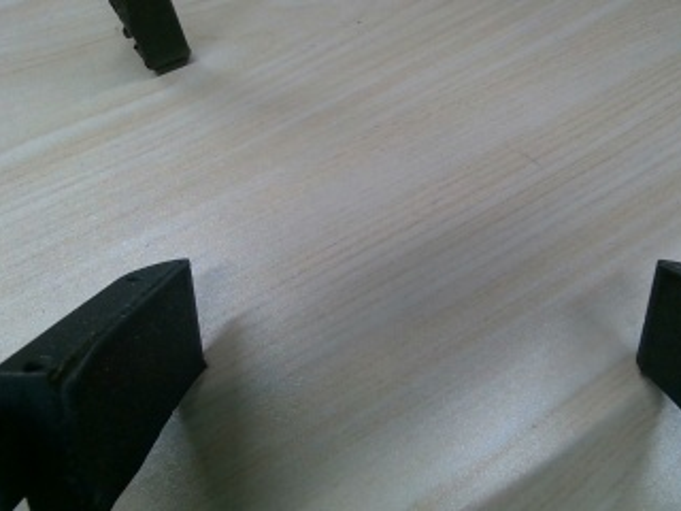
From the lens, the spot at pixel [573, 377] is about 94 millimeters away.
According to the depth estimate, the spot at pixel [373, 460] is 91 millimeters from the camera.
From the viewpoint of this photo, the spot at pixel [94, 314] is 70 millimeters away.
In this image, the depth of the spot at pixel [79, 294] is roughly 111 millimeters.
